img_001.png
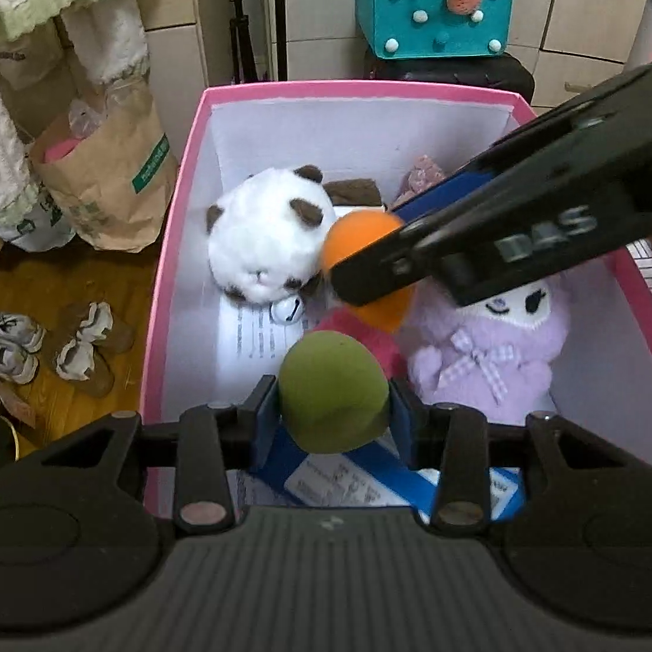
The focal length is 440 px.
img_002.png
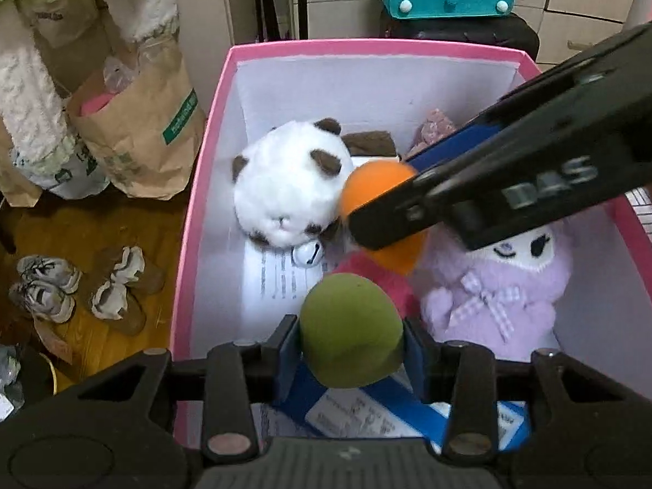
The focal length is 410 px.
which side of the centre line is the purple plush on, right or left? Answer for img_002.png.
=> Right.
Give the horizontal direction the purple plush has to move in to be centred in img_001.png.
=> Left.
